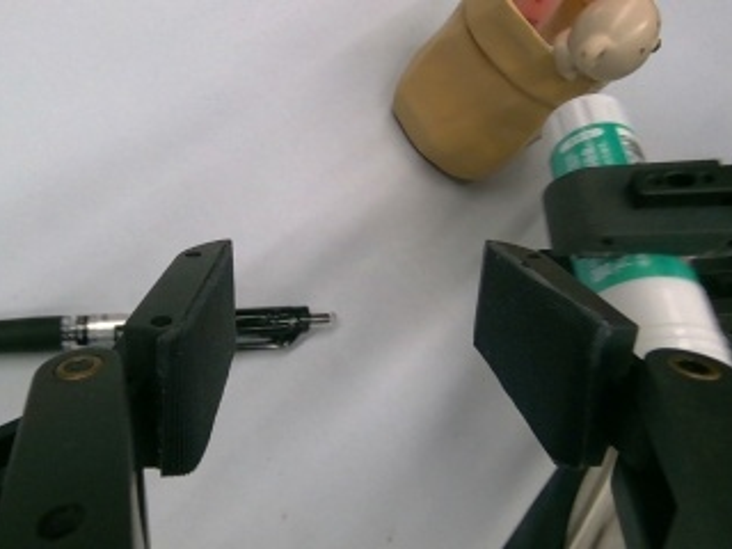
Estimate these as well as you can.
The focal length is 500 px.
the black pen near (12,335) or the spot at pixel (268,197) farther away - the spot at pixel (268,197)
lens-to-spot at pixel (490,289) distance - 96 millimeters
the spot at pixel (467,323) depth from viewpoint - 227 millimeters
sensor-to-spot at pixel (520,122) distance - 207 millimeters
